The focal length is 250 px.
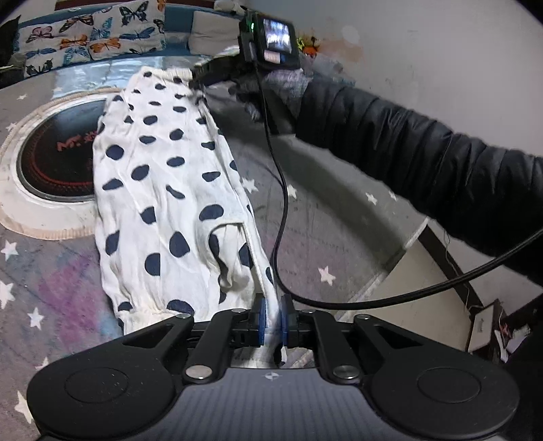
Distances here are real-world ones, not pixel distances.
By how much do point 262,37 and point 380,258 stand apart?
339mm

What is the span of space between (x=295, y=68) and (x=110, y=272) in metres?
0.326

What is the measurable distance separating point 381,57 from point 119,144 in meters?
2.022

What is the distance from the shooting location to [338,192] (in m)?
0.379

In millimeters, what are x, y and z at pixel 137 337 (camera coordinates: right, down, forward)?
(-47, 34, 73)

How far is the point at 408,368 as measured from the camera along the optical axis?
0.186 ft

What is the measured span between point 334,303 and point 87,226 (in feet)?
0.849

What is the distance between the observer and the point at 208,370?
2.35 inches

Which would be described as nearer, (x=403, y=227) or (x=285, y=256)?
(x=285, y=256)

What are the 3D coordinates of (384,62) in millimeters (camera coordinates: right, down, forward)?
(850, -1340, 1427)

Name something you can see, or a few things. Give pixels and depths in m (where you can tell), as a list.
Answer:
- polka-dot garment (162,190): 0.207 m
- small screen (278,37): 0.256 m
- round black mat (55,159)

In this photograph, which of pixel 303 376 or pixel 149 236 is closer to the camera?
pixel 303 376

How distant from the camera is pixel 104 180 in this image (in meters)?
0.195

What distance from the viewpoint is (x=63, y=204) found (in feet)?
0.612

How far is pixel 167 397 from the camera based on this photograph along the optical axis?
4.9 cm

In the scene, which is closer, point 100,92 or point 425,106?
point 100,92

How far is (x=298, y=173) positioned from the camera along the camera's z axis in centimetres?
36.3

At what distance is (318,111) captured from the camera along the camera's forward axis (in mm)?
277
